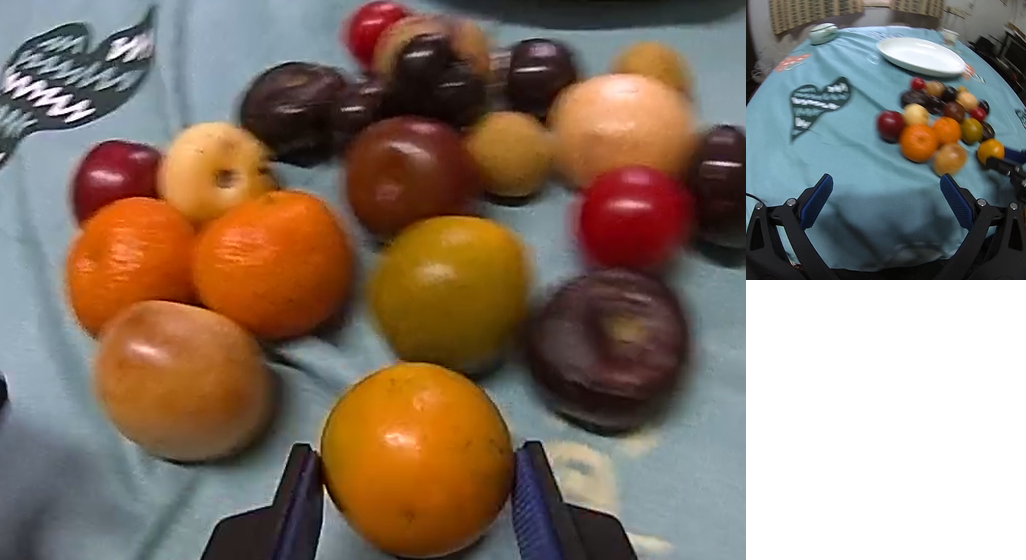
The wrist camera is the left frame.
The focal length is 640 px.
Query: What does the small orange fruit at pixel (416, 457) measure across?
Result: about 3.5 cm
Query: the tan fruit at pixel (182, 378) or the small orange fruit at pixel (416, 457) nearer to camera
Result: the small orange fruit
